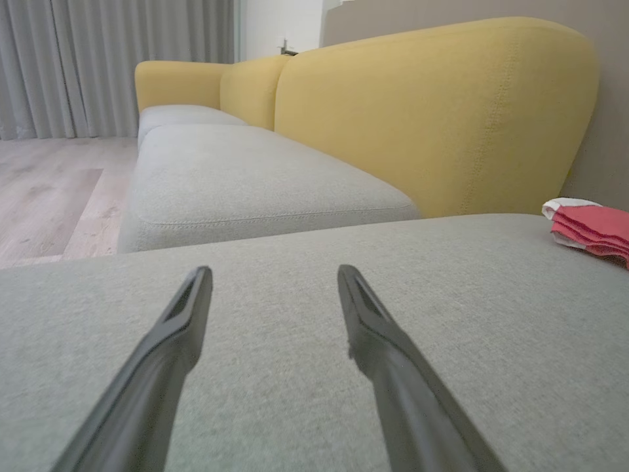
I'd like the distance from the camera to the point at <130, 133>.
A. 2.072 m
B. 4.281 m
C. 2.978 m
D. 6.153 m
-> C
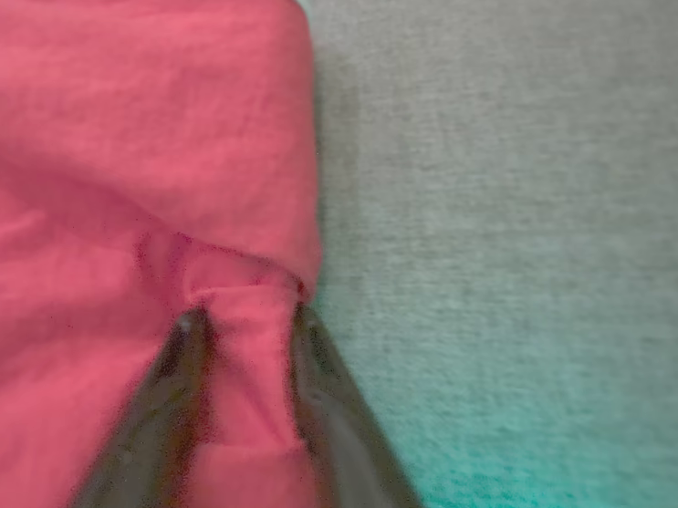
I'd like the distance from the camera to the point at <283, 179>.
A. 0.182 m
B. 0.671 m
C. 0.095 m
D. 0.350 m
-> C
